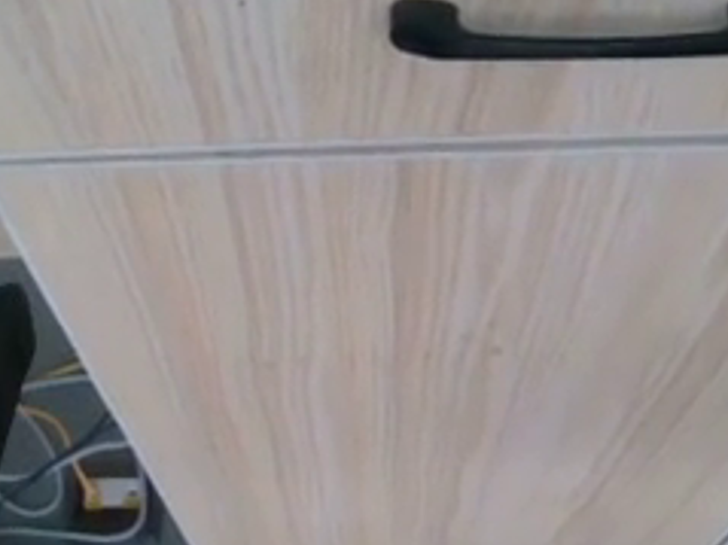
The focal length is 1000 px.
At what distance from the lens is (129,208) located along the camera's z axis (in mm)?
407

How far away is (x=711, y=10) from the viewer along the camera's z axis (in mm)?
331

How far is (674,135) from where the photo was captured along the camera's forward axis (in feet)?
1.26

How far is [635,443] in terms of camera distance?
63.1cm

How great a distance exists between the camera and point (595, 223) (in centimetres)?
42.8

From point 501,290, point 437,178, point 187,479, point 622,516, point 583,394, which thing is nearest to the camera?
point 437,178

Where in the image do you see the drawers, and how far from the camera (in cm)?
(601, 217), 42.6 cm

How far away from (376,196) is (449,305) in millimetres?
93

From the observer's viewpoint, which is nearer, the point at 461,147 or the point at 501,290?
the point at 461,147

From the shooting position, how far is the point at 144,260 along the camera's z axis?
437 millimetres

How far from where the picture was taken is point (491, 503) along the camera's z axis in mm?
716

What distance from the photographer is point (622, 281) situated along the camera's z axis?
467 millimetres

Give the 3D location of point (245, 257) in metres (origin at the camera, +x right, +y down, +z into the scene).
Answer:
(-0.051, -0.006, 0.440)

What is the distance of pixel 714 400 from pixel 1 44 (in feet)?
1.42

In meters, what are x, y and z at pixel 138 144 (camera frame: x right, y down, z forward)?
(-0.082, -0.047, 0.375)

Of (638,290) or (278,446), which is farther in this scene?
(278,446)

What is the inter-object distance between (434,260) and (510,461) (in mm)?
248

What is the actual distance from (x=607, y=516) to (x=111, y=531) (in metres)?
0.54
